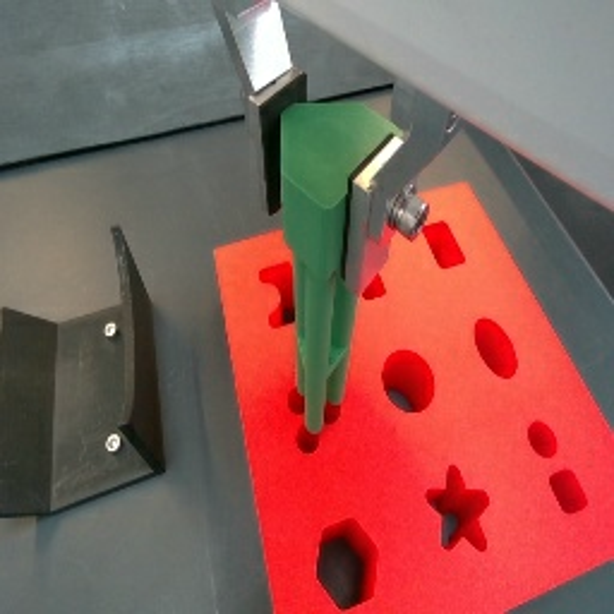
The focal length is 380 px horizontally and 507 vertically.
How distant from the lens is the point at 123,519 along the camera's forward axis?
25.8cm

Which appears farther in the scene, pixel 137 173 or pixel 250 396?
pixel 137 173

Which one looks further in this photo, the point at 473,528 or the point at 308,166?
the point at 473,528

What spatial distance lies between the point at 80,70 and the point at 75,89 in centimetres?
1.6

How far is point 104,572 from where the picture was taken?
24.4 cm

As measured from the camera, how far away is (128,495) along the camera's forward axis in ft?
0.87

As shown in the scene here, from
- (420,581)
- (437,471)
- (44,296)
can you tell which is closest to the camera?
(420,581)

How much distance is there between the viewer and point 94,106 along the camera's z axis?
40.4 centimetres

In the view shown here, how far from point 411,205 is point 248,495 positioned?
208mm

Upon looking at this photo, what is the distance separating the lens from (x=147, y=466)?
0.27m

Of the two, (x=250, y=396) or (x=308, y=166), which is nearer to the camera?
(x=308, y=166)

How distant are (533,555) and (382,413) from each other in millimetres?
100

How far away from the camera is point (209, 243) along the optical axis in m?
0.36

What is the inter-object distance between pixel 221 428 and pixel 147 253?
154 mm

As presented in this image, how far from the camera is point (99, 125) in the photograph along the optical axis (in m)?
0.41

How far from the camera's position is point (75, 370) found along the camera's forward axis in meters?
0.30

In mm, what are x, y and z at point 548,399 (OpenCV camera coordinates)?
(166, 47, 249)

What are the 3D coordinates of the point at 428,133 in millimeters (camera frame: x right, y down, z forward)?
(34, -35, 99)

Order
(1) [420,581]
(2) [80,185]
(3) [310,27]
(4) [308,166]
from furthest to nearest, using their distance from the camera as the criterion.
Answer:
1. (3) [310,27]
2. (2) [80,185]
3. (1) [420,581]
4. (4) [308,166]

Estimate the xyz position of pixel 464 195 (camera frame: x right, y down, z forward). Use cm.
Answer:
(14.4, -7.3, 32.7)

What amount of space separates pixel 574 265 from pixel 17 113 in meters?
0.58

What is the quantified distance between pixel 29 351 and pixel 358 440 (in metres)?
0.25

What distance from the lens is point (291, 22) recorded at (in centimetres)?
43.1
